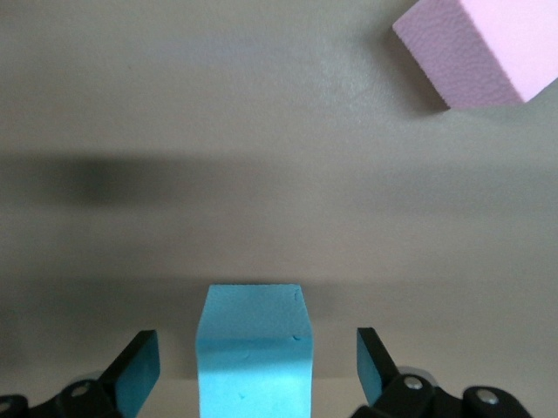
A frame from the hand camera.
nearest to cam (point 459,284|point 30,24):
Point 30,24
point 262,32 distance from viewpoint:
18 centimetres
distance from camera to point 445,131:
20 centimetres
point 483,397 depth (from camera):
9 centimetres
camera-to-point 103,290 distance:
21 centimetres
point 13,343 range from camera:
22 centimetres
